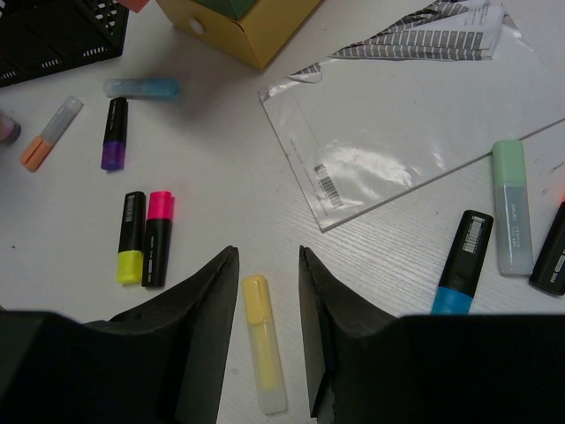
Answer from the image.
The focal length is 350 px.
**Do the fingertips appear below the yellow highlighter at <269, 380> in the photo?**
No.

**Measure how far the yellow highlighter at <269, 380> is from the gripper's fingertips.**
About 193 millimetres straight-line.

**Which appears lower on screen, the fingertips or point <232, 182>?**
The fingertips are lower in the picture.

